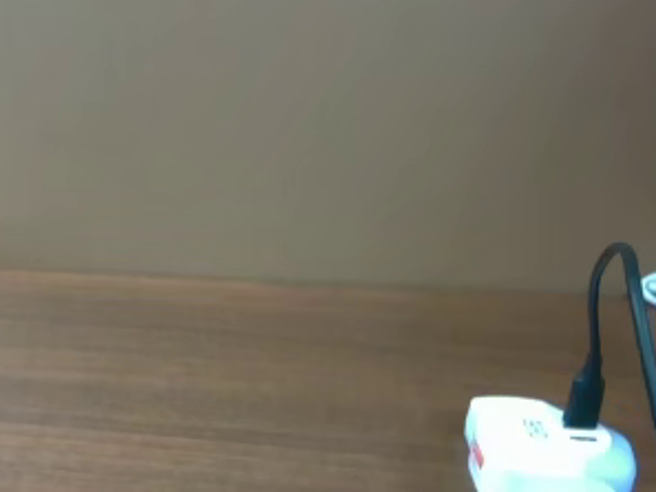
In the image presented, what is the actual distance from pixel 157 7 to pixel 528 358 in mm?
384

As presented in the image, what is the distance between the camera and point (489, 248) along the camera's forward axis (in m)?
0.645

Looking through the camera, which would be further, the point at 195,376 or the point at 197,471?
the point at 195,376

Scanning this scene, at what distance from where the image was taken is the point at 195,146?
0.595m

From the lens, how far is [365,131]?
60.1 centimetres

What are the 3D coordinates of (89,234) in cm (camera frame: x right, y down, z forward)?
(-21.2, -1.1, 61.6)

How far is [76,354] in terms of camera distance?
19.36 inches

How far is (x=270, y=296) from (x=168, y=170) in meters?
0.137

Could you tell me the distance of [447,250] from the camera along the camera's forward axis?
2.111 feet

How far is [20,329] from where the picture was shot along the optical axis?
51.9 cm

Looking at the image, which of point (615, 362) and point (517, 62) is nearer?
point (615, 362)

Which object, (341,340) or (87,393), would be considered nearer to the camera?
(87,393)

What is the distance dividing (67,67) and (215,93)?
0.398 feet

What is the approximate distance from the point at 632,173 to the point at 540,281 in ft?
0.367

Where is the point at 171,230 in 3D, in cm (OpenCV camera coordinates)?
(-13.8, -1.4, 61.9)

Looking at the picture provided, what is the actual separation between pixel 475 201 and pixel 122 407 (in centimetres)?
34.4

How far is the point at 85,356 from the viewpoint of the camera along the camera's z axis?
493 mm

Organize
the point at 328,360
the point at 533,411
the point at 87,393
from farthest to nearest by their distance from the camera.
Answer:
the point at 328,360
the point at 87,393
the point at 533,411

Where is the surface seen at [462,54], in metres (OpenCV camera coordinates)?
(0.100, -0.146, 0.584)

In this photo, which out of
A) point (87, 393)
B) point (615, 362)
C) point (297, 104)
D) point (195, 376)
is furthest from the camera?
point (297, 104)

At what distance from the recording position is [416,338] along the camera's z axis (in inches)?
22.03

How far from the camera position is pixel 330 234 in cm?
63.1

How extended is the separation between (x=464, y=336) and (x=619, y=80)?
0.752ft
